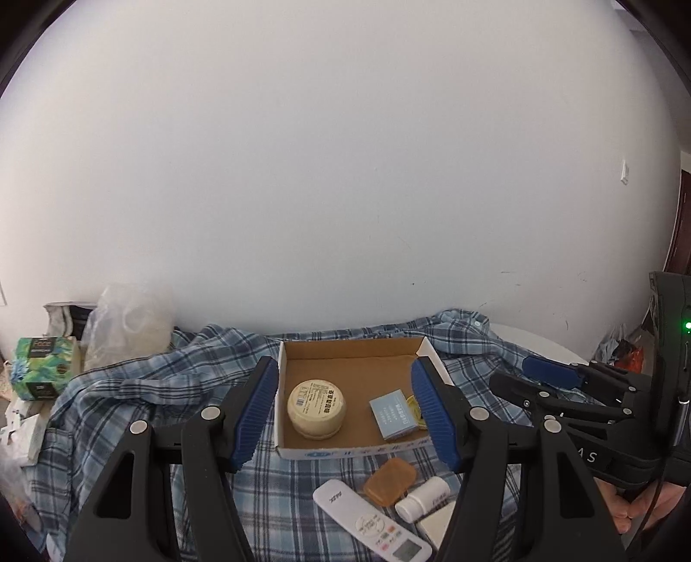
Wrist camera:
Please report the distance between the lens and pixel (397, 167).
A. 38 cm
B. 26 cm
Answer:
A.
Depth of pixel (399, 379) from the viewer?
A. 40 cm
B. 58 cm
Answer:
A.
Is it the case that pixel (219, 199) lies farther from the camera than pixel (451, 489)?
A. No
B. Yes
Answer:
B.
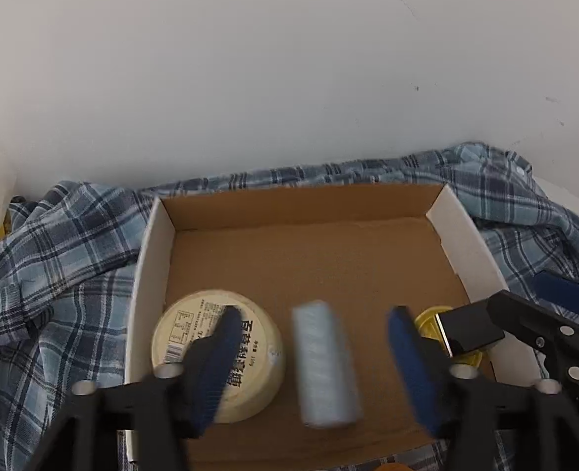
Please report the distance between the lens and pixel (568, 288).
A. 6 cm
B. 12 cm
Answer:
B.
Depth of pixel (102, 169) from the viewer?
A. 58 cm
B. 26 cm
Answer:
B.
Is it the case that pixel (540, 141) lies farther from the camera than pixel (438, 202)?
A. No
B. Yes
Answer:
B.
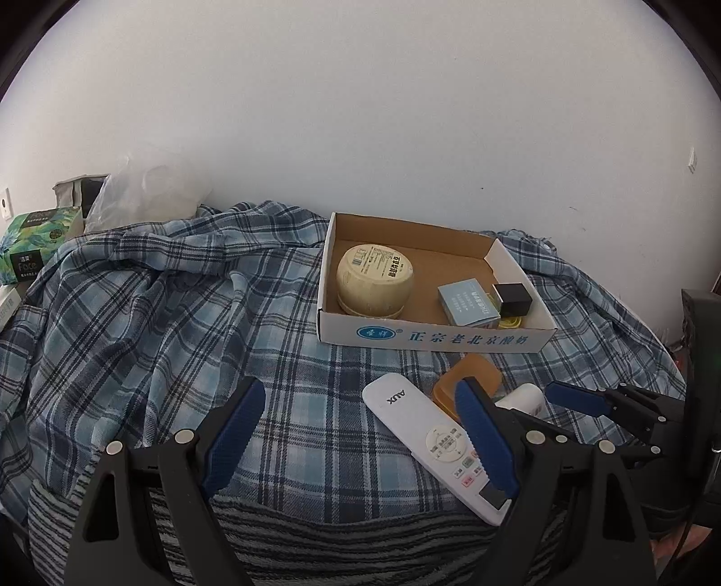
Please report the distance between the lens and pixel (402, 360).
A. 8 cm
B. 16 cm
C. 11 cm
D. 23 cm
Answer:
D.
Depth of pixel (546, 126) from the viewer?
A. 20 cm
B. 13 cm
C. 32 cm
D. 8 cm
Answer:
C.
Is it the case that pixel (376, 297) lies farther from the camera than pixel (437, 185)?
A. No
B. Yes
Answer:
A.
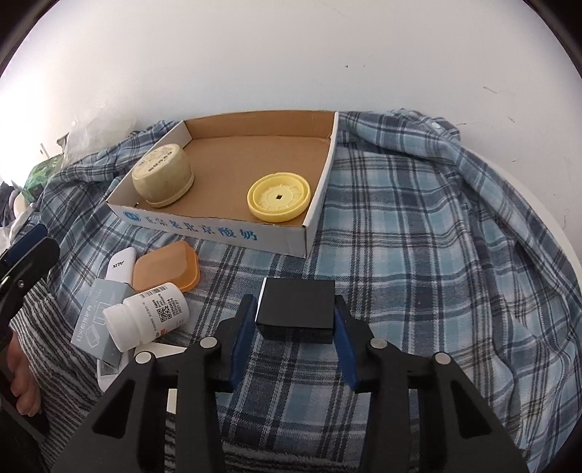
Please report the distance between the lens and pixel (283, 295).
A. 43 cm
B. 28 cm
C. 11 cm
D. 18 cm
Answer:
C.
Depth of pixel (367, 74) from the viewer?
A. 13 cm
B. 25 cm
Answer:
B.
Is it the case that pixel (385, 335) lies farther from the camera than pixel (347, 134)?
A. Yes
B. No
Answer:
B.
